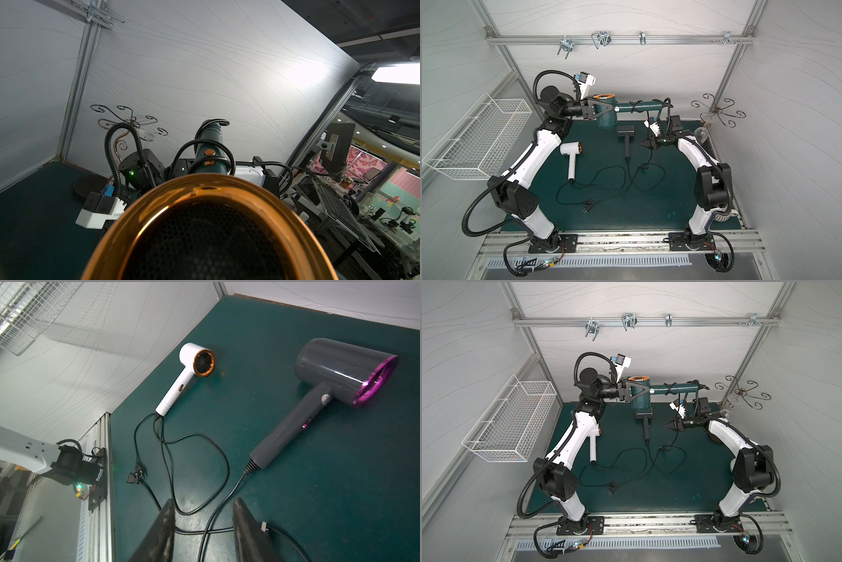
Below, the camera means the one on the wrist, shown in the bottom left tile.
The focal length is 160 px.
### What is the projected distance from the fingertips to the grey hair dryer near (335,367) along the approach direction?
7.6 inches.

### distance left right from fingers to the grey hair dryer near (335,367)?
Right 8.2 inches.

